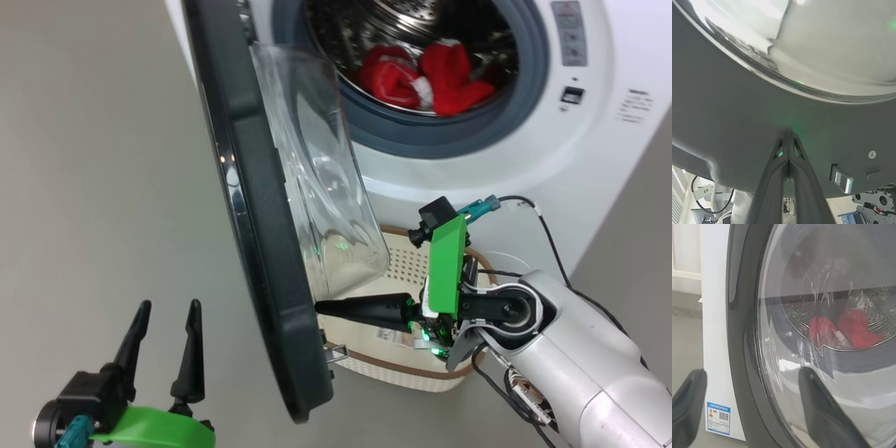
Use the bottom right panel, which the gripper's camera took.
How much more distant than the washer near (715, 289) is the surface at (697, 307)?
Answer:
Around 30.4 in
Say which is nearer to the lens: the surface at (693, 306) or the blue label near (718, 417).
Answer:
The blue label near (718, 417)
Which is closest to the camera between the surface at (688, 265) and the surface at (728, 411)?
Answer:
The surface at (728, 411)
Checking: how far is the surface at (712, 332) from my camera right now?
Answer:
Around 20.2 in
